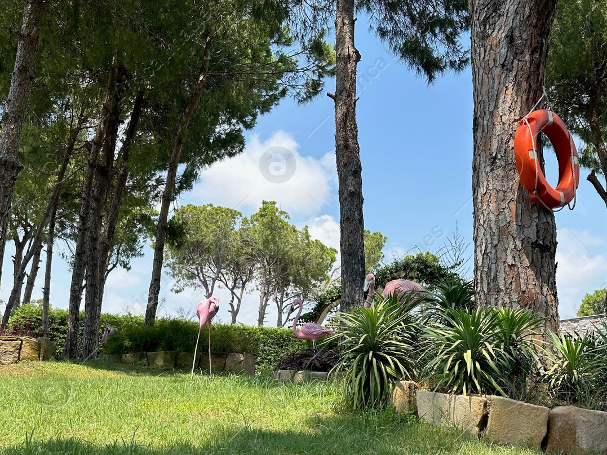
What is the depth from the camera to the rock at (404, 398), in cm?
440.2
